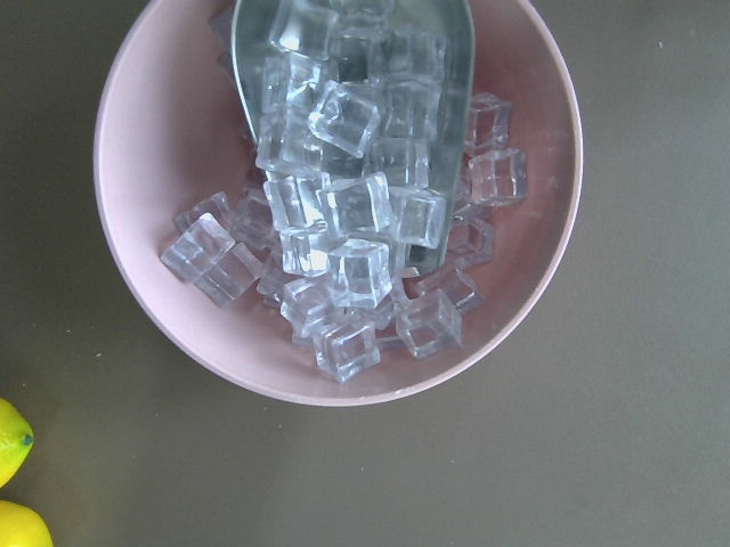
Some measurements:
Camera-wise, pixel 595,348 or pixel 351,332, which is closer?
a: pixel 595,348 b: pixel 351,332
=> b
Camera-wise, pixel 286,347 or pixel 137,344, which is closer?
a: pixel 137,344 b: pixel 286,347
=> b
Camera-wise, pixel 477,117 or pixel 559,242, which is closer?
a: pixel 477,117 b: pixel 559,242
=> b
Along the viewing direction, how far away is pixel 463,255?
a: 264 mm b: 408 mm
=> a
Can you estimate how far pixel 463,255 is from pixel 559,242?
a: 18 mm b: 60 mm c: 40 mm d: 27 mm
=> b
